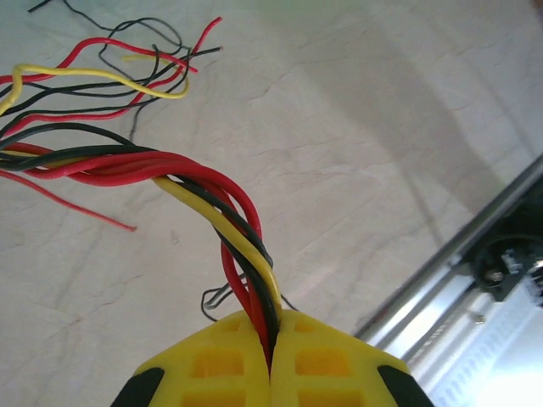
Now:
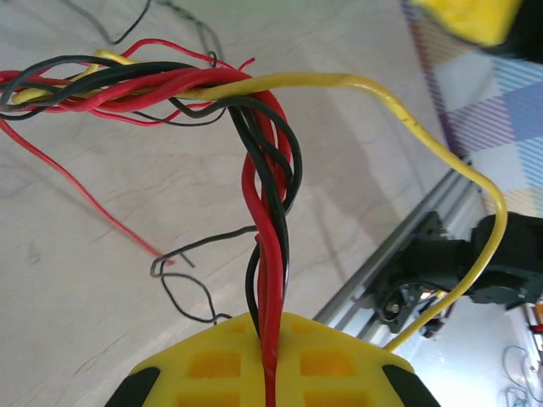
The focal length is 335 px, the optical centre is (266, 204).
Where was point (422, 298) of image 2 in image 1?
[535, 266]
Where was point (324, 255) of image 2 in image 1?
[411, 226]
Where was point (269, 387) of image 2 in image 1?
on the gripper
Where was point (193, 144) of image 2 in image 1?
[279, 138]
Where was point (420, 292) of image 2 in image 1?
[531, 259]
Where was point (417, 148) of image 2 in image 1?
[525, 104]
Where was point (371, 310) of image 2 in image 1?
[469, 278]
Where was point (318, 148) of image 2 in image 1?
[400, 123]
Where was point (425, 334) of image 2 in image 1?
[541, 305]
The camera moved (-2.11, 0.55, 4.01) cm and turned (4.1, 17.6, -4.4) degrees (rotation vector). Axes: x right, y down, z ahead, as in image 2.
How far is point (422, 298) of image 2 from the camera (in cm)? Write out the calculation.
In image 1: (535, 266)
Lens distortion: small
With the camera's turn undone = (535, 266) rotated by (-4.1, -17.6, 4.4) degrees = (393, 293)
Shift in x = 393 - 422 = -29 px
Pixels from centre = 393 - 266 = 127 px
Depth = (focal length * move right - pixels from centre * move ahead) / shift = (335 * (-2.11) - 127 * 4.01) / (-29) = (-706.85 - 509.27) / (-29) = -1216.12 / (-29) = 41.9 cm
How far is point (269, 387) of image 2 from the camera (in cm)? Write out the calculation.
In image 1: it moves with the camera, so can't triangulate
Depth by eye ~ 6.1 cm
